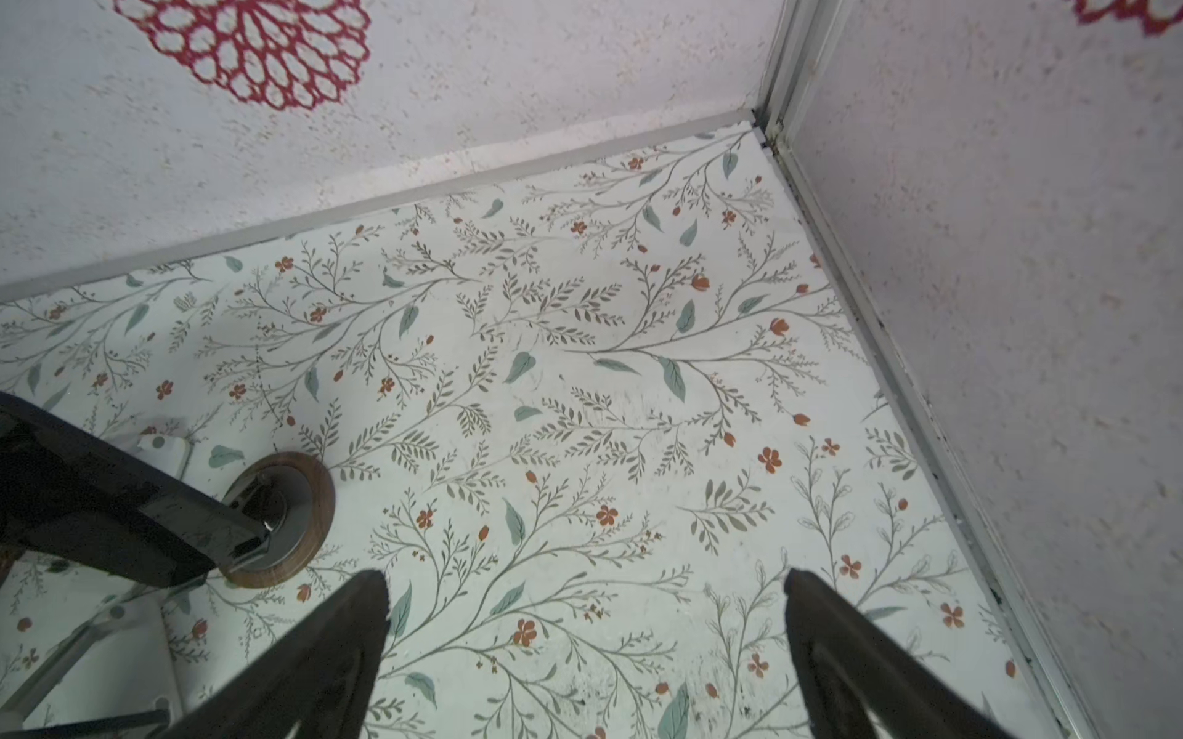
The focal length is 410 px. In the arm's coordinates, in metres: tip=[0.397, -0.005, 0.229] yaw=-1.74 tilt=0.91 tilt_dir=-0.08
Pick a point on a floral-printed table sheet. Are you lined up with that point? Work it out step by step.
Floral-printed table sheet: at (561, 360)
Going straight down, the gripper lands at: (618, 573)
Offset right in the image ≈ -0.043 m
Offset up in the image ≈ 0.154 m
Image right, in the arm's axes = (cos(yaw), sin(yaw)) = (cos(-1.74), sin(-1.74)) = (-0.168, -0.986)
Image up, in the arm's axes = (-sin(yaw), cos(yaw)) = (0.986, -0.168)
Move = offset right · image right + offset up · image up = -0.043 · (-0.168, -0.986) + 0.154 · (0.986, -0.168) = (0.159, 0.017) m
Target = tip + move = (0.397, -0.005) + (0.159, 0.017) = (0.556, 0.012) m
Length of the move = √(0.159² + 0.017²) = 0.160 m
Lined up (within 0.02 m)? 0.160 ≥ 0.02, so no
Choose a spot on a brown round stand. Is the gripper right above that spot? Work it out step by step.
Brown round stand: at (297, 509)
Going straight down, the gripper lands at: (618, 573)
Offset right in the image ≈ -0.241 m
Offset up in the image ≈ 0.042 m
Image right, in the arm's axes = (cos(yaw), sin(yaw)) = (cos(-1.74), sin(-1.74)) = (-0.168, -0.986)
Image up, in the arm's axes = (-sin(yaw), cos(yaw)) = (0.986, -0.168)
Move = offset right · image right + offset up · image up = -0.241 · (-0.168, -0.986) + 0.042 · (0.986, -0.168) = (0.082, 0.231) m
Target = tip + move = (0.397, -0.005) + (0.082, 0.231) = (0.479, 0.226) m
Length of the move = √(0.082² + 0.231²) = 0.245 m
Lined up (within 0.02 m)? 0.245 ≥ 0.02, so no
